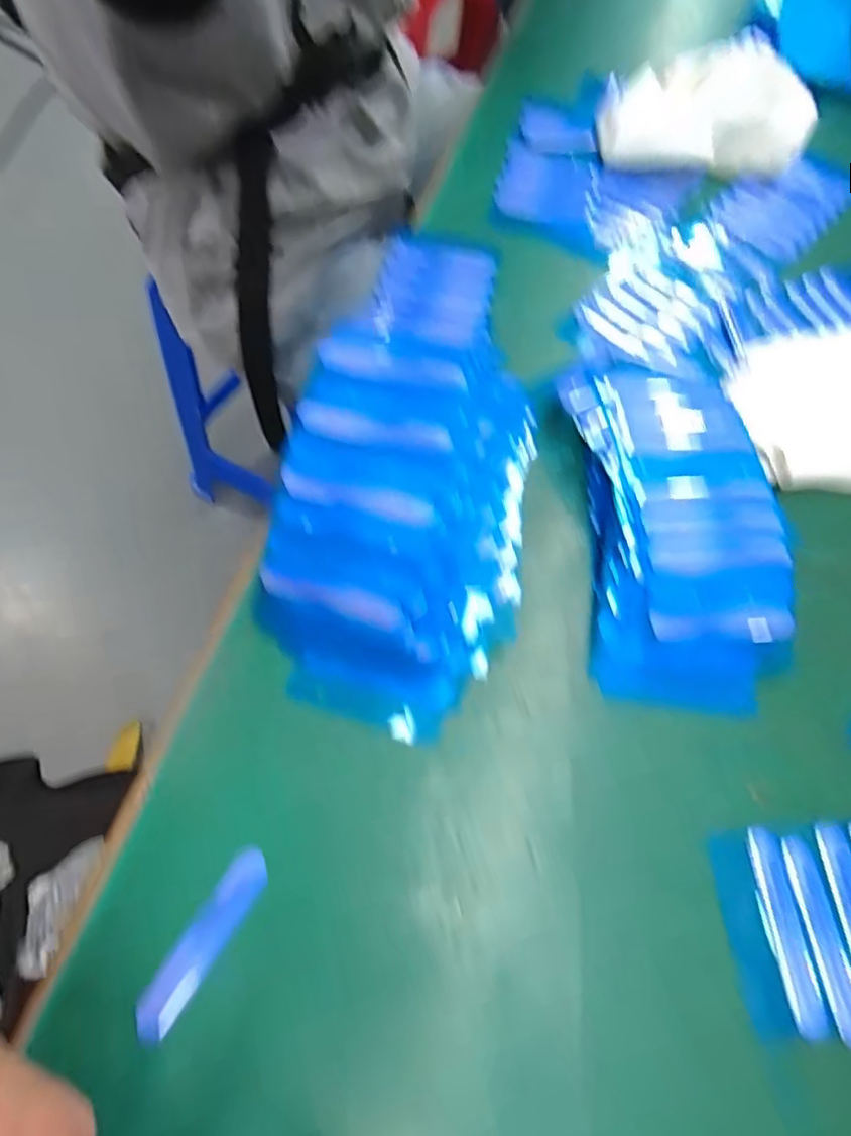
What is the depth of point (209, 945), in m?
0.18
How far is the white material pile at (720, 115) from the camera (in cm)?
34.7
